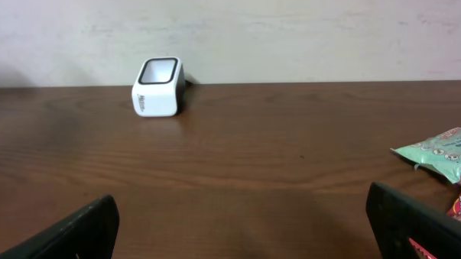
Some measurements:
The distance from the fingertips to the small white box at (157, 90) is 41.7 centimetres.
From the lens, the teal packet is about 31.0 centimetres away.
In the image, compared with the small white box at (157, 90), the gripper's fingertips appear lower.
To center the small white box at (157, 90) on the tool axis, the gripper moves 15.0 centimetres to the left and 7.4 centimetres down.
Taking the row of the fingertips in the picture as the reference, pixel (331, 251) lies below it.
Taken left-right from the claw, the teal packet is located 26.5 centimetres to the right.
